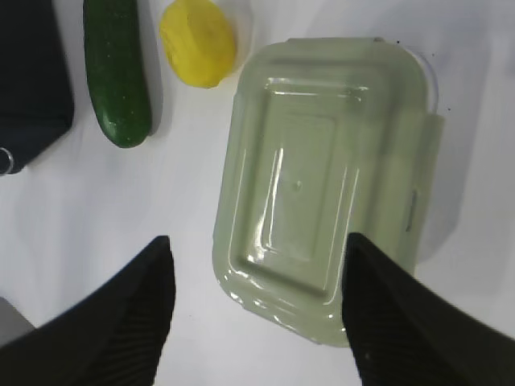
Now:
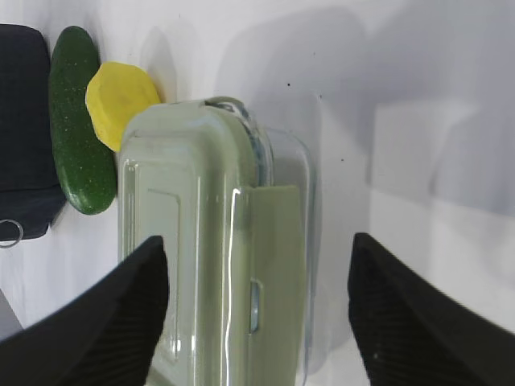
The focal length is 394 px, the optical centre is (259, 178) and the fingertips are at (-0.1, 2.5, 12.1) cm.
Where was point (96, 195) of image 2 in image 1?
[136, 127]
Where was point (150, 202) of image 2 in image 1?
[291, 123]
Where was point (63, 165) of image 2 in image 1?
[105, 92]
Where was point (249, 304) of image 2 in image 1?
[409, 208]
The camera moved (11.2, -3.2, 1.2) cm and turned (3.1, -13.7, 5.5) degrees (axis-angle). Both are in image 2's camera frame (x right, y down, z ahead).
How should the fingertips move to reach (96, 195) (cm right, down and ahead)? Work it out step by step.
In image 1: (136, 127)
Lens distortion: small
Corrected for the turn = (136, 127) rotated by (-3.1, 13.7, -5.5) degrees = (231, 157)
Shift in x = 231 − 96 = 135 px
Pixels from centre = 231 − 259 = -28 px
Depth = (focal length × move right − pixels from centre × move ahead) / shift = (394 × 11.2 − (-28) × 1.2) / 135 = (4412.8 − (-33.6)) / 135 = 4446.4 / 135 = 32.9 cm
Right of the camera = (x − centre x) × depth / focal length = (96 − 259) × 32.9 / 394 = -13.6 cm
Down from the camera = (y − centre y) × depth / focal length = (195 − 178) × 32.9 / 394 = 1.4 cm
Offset = (right, down, depth) − fingertips = (-13.6, 1.4, 32.9) − (-0.1, 2.5, 12.1) = (-13.5, -1.1, 20.8) cm
Between the fingers? no
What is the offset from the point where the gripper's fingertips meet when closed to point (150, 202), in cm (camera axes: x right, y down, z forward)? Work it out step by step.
In image 1: (291, 123)
Lens distortion: small
Corrected for the turn = (291, 123) rotated by (-3.1, 13.7, -5.5) degrees = (384, 135)
Shift in x = 384 − 150 = 234 px
Pixels from centre = 384 − 259 = 125 px
Depth = (focal length × move right − pixels from centre × move ahead) / shift = (394 × 11.2 − 125 × 1.2) / 234 = (4412.8 − 150) / 234 = 4262.8 / 234 = 18.2 cm
Right of the camera = (x − centre x) × depth / focal length = (150 − 259) × 18.2 / 394 = -5.0 cm
Down from the camera = (y − centre y) × depth / focal length = (202 − 178) × 18.2 / 394 = 1.1 cm
Offset = (right, down, depth) − fingertips = (-5.0, 1.1, 18.2) − (-0.1, 2.5, 12.1) = (-4.9, -1.4, 6.1) cm
Between the fingers? no
